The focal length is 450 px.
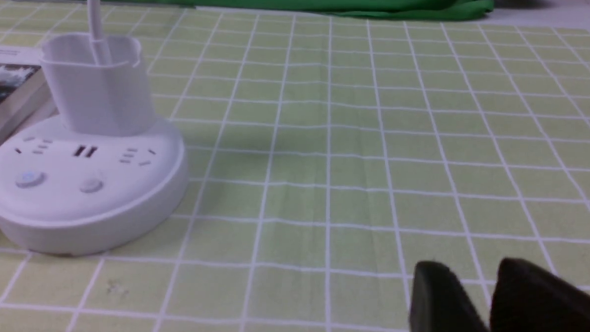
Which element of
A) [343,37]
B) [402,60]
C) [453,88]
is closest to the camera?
[453,88]

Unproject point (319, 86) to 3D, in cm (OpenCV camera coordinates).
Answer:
(2.6, -8.3, 47.4)

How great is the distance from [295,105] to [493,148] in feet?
0.611

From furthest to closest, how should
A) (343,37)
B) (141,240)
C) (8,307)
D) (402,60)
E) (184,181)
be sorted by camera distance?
1. (343,37)
2. (402,60)
3. (184,181)
4. (141,240)
5. (8,307)

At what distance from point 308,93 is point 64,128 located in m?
0.226

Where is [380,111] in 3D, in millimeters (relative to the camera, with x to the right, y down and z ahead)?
(83, -53, 439)

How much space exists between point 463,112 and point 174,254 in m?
0.304

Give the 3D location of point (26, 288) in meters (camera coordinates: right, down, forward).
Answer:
(-0.163, 0.074, 0.277)

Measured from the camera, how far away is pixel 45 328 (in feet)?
0.842

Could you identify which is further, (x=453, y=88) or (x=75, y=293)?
(x=453, y=88)

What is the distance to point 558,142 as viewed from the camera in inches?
15.85

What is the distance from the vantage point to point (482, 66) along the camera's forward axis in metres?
0.517

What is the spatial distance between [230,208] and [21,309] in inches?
5.50

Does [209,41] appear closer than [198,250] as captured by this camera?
No

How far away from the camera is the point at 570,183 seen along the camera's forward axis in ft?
1.176

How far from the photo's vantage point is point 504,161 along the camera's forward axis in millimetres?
380

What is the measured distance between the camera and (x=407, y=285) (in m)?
0.281

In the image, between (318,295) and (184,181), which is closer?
(318,295)

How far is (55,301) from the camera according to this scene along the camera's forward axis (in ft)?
0.886

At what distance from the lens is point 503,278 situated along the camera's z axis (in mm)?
99

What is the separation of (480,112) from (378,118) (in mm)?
104

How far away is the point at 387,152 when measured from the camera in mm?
388

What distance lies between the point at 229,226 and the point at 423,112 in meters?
0.231
